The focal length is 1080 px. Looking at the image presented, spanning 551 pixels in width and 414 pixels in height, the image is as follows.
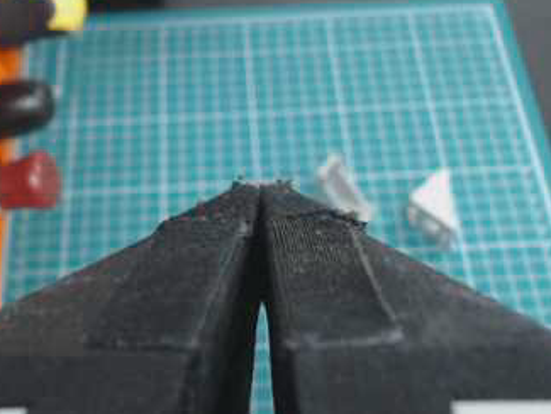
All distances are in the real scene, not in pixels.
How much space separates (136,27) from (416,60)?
16.6cm

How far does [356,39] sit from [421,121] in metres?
0.072

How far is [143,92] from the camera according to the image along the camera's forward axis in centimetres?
60.3

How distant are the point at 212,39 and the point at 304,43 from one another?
5.4 centimetres

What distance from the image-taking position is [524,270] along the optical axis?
52.8cm

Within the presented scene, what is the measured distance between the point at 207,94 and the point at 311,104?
5.8 cm

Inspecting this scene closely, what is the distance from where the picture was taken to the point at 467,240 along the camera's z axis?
21.24 inches

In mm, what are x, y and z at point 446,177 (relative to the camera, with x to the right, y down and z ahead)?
(88, -15, 553)

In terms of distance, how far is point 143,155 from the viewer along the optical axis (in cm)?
57.4

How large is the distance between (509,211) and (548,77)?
104 millimetres

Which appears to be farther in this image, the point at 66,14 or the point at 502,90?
the point at 502,90

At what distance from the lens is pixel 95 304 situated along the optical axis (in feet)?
0.303

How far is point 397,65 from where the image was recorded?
2.021ft

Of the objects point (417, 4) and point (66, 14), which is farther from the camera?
point (417, 4)

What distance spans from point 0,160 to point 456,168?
0.265m

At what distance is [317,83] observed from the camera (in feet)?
1.991

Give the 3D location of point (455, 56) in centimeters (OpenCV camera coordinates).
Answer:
(10.4, -8.7, 62.1)

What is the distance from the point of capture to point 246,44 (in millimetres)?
627

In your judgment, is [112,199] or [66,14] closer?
[66,14]

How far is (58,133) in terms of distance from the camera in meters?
0.584

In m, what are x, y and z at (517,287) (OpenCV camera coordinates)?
(0.117, 0.039, 0.522)
